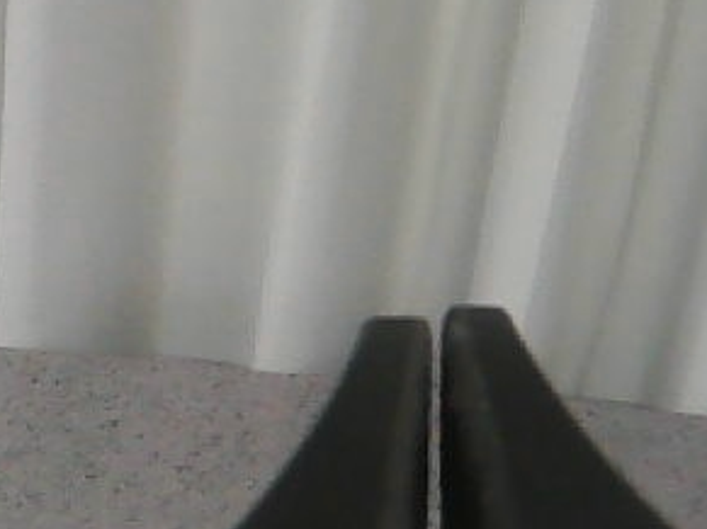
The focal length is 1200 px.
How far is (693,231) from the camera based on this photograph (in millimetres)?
690

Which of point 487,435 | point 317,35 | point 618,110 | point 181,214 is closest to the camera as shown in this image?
point 487,435

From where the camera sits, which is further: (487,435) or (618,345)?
(618,345)

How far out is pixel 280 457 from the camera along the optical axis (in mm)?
644

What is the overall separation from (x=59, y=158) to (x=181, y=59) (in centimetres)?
8.2

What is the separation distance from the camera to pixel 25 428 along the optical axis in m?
0.639

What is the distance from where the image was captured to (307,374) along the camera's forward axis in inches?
28.01

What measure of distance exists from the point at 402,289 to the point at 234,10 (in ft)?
0.666

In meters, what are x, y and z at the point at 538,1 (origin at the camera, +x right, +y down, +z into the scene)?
(0.096, -0.136, 0.614)

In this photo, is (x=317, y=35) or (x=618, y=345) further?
(x=618, y=345)

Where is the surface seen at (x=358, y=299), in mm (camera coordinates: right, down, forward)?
(3, 21, 720)

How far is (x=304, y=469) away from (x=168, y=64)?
588 millimetres

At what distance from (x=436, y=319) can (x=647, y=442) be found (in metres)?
0.139

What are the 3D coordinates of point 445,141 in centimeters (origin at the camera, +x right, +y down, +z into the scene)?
(5.3, -6.9, 68.7)

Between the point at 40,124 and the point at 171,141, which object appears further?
the point at 171,141

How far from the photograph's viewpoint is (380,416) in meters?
0.097

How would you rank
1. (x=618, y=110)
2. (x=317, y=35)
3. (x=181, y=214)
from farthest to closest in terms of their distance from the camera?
(x=181, y=214)
(x=618, y=110)
(x=317, y=35)

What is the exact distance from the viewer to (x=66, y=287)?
696mm

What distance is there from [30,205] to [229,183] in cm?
10.8

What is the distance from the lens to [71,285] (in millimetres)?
698

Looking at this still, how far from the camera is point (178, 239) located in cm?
71.9

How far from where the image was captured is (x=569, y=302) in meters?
0.723

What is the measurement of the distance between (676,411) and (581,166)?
0.167 metres
